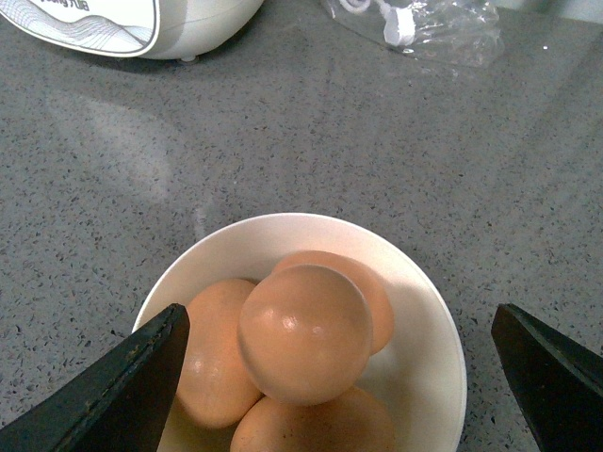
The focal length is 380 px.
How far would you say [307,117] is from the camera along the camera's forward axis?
0.945 ft

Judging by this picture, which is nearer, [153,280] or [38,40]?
[153,280]

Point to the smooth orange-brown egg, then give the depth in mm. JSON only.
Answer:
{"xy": [306, 333], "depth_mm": 99}

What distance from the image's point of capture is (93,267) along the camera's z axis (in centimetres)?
19.9

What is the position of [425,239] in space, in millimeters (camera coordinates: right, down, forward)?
(73, 5, 224)

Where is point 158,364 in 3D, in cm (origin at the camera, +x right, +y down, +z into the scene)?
(-3.3, 3.1, 8.5)

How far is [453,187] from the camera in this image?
0.827ft

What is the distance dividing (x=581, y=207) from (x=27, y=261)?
33.9 cm

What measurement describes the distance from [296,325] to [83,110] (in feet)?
0.87

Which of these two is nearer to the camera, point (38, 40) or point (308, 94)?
point (308, 94)

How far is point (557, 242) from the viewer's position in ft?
0.75

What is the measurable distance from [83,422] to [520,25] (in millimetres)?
515

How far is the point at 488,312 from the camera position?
0.649 ft

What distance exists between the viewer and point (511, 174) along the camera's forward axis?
0.867ft

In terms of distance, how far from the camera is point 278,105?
295 millimetres

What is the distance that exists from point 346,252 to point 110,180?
163 mm

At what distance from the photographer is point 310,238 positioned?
0.17 m

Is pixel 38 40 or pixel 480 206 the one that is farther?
pixel 38 40
